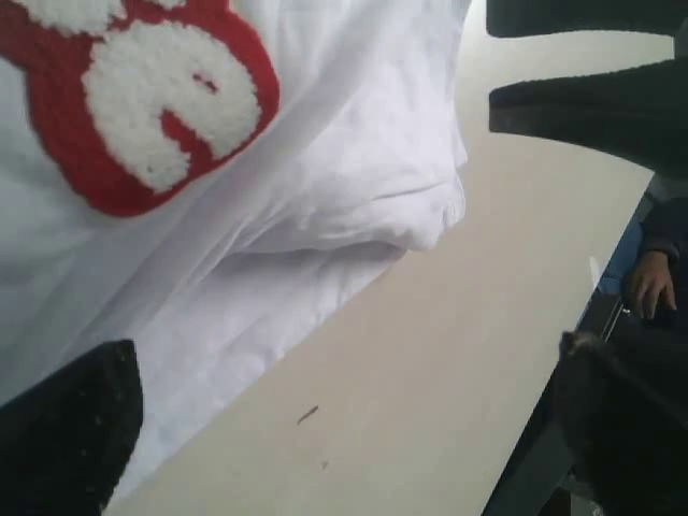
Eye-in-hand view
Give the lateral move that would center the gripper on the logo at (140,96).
For the logo at (140,96): 5.2 cm left.
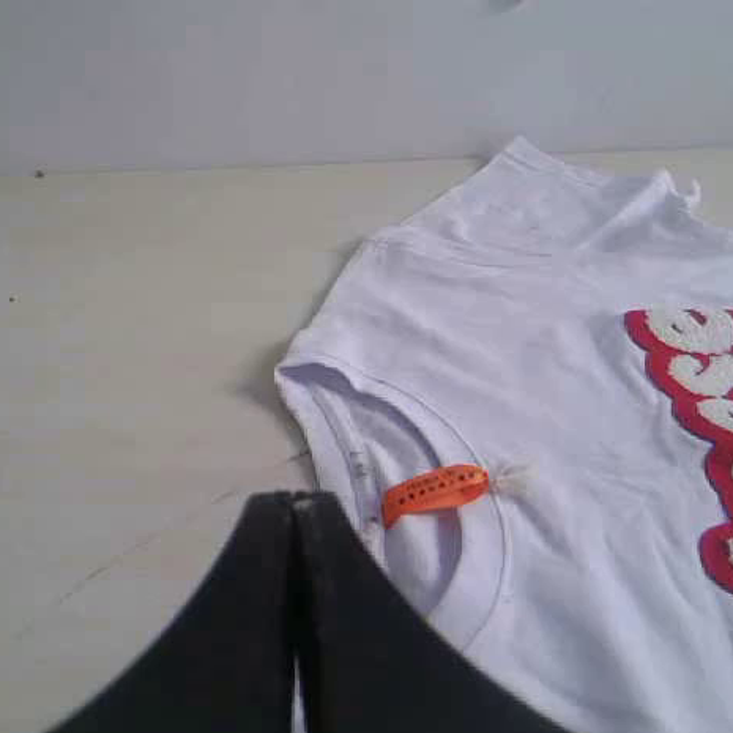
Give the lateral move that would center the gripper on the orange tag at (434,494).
For the orange tag at (434,494): 6.5 cm right.
